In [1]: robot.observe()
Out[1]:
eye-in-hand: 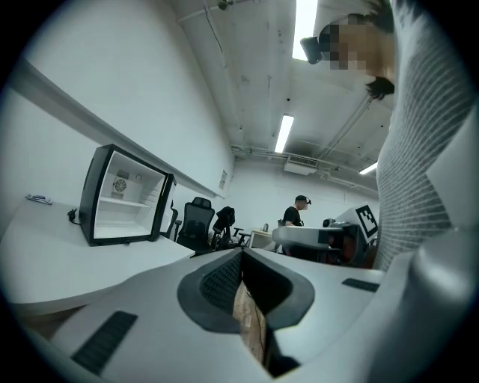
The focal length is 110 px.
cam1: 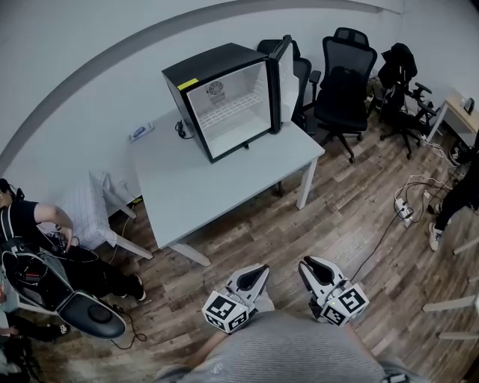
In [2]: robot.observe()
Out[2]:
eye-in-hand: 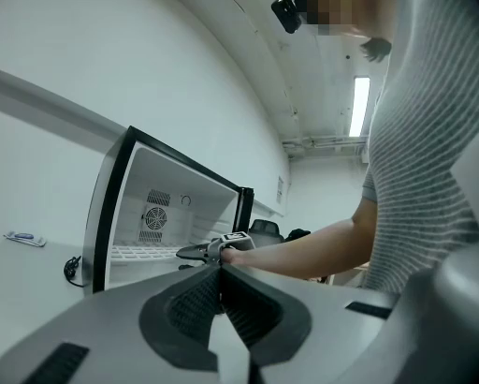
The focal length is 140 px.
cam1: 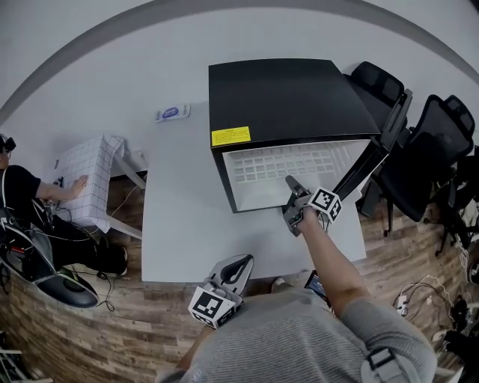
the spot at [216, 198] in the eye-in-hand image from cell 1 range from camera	3.45m
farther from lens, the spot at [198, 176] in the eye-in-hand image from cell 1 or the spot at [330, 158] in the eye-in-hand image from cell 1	The spot at [330, 158] in the eye-in-hand image from cell 1
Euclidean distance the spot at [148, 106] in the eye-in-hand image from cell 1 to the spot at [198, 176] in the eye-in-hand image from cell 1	1.47m
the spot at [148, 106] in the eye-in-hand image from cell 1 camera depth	0.84m
